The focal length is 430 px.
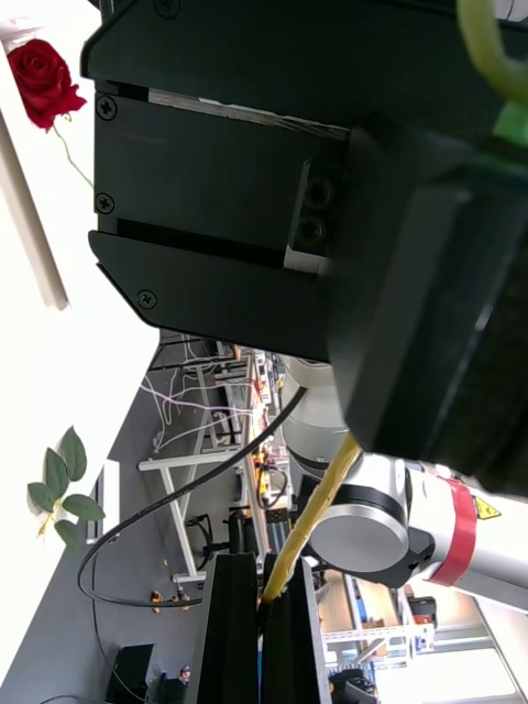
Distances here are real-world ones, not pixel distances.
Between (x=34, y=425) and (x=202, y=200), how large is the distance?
0.471m

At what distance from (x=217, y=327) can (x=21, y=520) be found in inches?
17.27

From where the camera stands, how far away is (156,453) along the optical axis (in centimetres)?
316.8

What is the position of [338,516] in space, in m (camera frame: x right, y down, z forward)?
(0.056, 0.119, 0.313)

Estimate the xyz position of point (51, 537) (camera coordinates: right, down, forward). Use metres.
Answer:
(-0.233, 0.206, 0.475)

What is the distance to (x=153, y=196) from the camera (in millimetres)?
88

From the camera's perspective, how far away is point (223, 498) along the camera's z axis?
4.740 meters

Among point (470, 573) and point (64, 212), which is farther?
point (64, 212)

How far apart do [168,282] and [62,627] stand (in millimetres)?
2207

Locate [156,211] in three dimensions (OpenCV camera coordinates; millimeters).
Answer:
(-22, -29, 89)

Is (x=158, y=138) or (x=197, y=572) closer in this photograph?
(x=158, y=138)

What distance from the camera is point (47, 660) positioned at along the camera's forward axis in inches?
65.69

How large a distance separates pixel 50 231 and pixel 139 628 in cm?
269.9

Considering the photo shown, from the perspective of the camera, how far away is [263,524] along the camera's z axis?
300.6cm

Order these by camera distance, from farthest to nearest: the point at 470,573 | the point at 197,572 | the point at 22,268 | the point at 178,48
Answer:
1. the point at 197,572
2. the point at 22,268
3. the point at 470,573
4. the point at 178,48

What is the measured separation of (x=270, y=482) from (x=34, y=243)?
9.473ft

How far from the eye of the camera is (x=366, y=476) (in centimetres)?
33.1

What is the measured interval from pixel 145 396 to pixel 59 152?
2.657 meters

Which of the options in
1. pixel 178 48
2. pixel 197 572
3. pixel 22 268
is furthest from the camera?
pixel 197 572

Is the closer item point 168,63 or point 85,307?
point 168,63

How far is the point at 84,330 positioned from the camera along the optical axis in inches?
24.93

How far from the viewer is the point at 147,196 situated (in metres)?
0.088

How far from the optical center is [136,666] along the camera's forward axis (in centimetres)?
207.6
